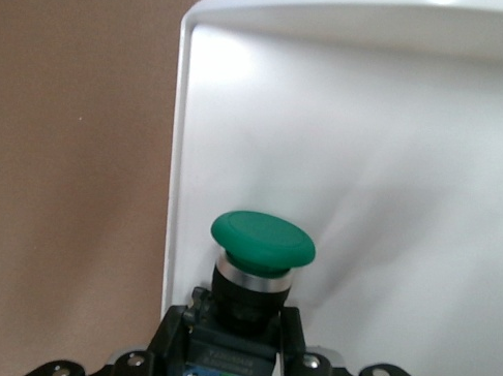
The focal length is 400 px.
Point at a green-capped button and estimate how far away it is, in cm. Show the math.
Location: (263, 245)
Edges: (211, 228), (311, 261)
Span in the image = sqrt((311 - 211)^2 + (261 - 228)^2) = 105 px
Real span ≈ 3.7 cm
Distance from the camera = focal length * real span / span in the image = 400 * 3.7 / 105 = 14.1 cm
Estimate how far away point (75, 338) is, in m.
0.27
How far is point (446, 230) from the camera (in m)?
0.16
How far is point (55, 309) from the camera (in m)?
0.27
